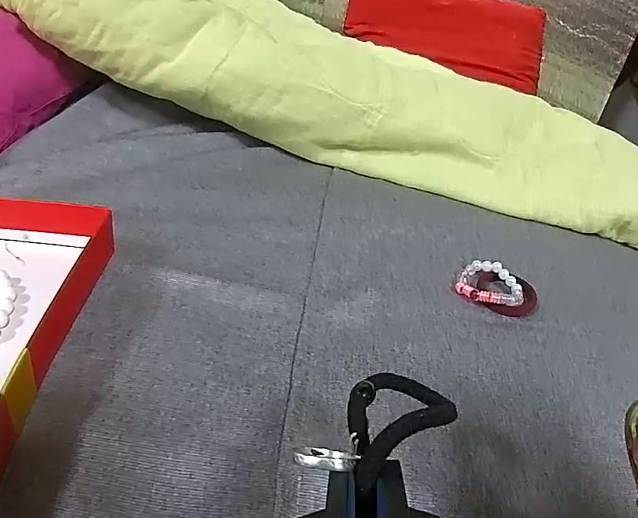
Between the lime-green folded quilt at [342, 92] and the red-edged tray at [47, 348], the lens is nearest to the red-edged tray.
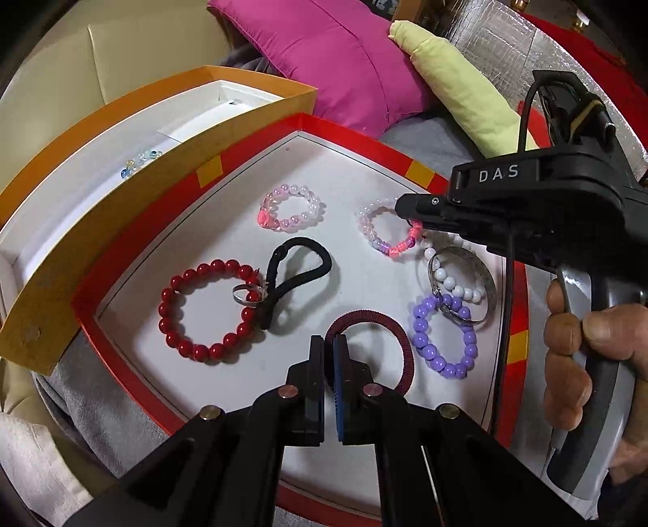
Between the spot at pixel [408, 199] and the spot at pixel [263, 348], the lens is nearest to the spot at pixel [263, 348].
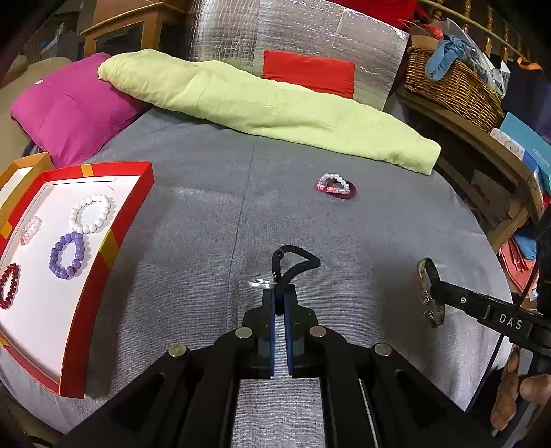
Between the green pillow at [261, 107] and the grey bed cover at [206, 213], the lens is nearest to the grey bed cover.
